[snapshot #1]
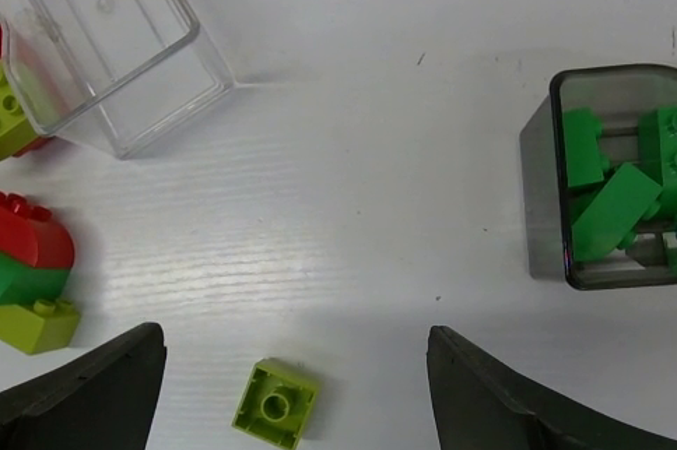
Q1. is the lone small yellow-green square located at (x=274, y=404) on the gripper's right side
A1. no

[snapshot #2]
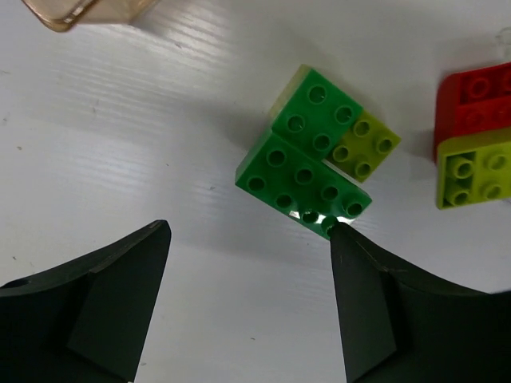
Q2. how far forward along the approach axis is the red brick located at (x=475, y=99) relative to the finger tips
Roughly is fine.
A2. approx. 2 in

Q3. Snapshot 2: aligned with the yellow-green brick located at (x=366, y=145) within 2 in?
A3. no

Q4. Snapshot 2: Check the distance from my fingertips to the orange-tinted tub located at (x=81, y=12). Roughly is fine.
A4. approx. 4 in

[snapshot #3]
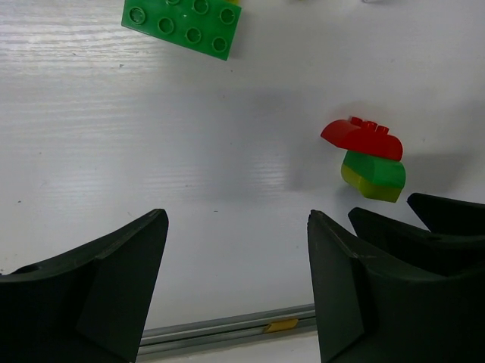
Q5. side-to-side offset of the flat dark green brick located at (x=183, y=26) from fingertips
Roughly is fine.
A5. left: 1 in

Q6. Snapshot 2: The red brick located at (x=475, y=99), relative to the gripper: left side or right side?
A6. right

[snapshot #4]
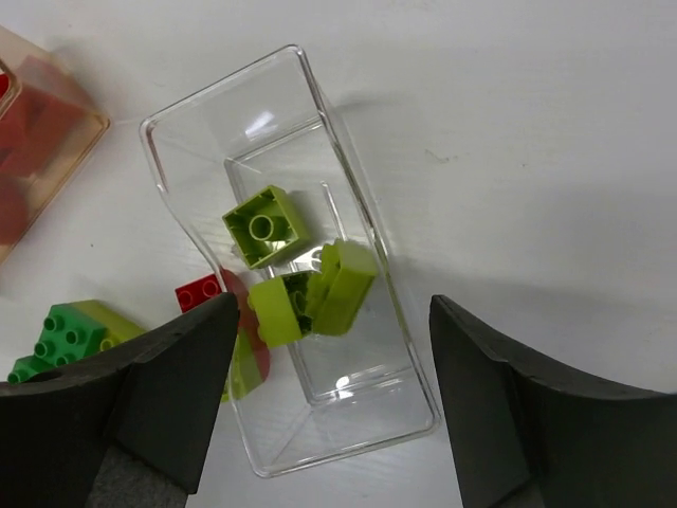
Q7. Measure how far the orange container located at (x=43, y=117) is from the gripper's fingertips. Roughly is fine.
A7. approx. 8 in

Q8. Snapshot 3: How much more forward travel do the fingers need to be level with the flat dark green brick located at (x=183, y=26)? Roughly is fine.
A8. approx. 4 in

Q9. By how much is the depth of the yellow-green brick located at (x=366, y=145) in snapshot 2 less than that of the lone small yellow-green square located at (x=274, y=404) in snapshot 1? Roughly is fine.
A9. 4 in

